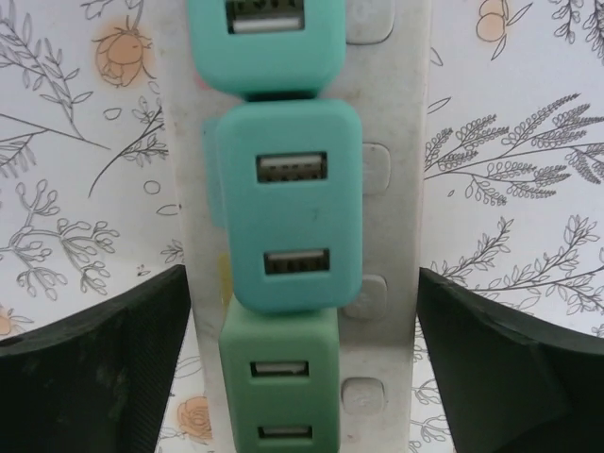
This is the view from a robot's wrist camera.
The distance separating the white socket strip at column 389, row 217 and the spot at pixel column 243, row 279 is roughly 0.052 m.
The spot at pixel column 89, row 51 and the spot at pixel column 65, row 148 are 0.038 m apart.
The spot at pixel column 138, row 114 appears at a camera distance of 0.136 m.
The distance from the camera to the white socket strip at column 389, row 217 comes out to 0.108 m.
